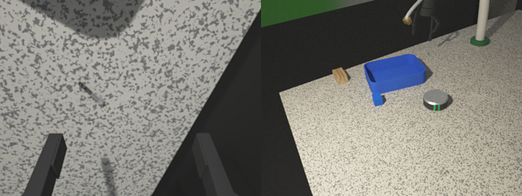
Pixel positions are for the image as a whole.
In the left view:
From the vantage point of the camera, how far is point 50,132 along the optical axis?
241 mm

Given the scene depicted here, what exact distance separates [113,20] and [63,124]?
0.404ft

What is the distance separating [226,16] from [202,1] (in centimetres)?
2.7

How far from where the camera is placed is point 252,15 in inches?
7.46

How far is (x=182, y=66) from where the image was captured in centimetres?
21.1

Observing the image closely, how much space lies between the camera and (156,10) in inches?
7.08

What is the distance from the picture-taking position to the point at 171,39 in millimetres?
195

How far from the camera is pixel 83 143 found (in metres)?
0.255

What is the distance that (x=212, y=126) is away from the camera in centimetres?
150.7

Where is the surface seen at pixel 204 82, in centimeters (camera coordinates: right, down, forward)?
(7.7, -1.6, 22.4)

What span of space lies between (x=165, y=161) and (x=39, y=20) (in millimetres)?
218

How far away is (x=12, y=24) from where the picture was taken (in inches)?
6.94

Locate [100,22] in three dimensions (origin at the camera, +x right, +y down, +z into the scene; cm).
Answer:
(-2.5, -6.3, 18.1)
